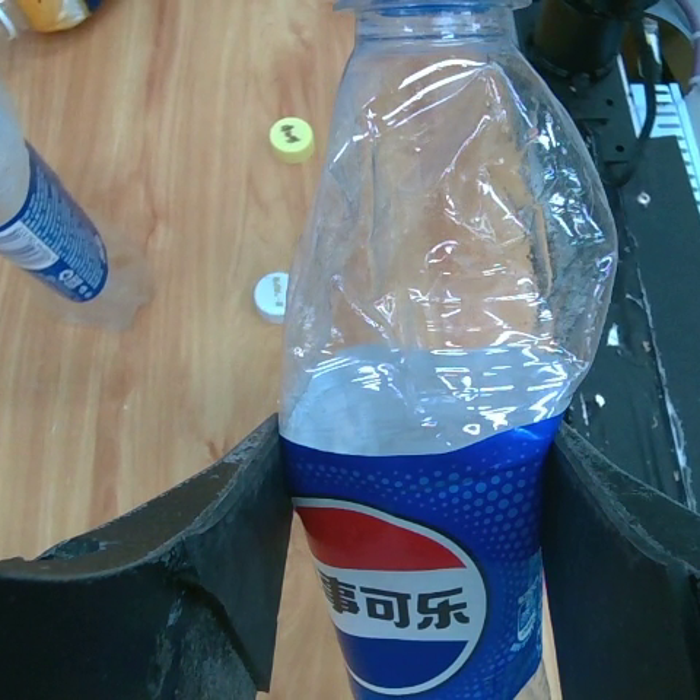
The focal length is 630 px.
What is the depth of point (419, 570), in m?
0.123
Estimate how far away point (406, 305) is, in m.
0.110
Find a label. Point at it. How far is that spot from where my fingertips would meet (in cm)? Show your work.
Where the fingertips would meet: at (419, 430), depth ≈ 14.9 cm
Label: at (420, 524), depth ≈ 11.8 cm
Forward = object depth − fingertip depth = 11.8 − 14.9 = -3.1 cm
Right of the fingertips ≈ 0.0 cm
Down from the fingertips ≈ 1.4 cm
Total distance = √(forward² + right² + down²) = √((-3.1)² + 0.0² + 1.4²) = 3.4 cm
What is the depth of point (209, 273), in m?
0.399
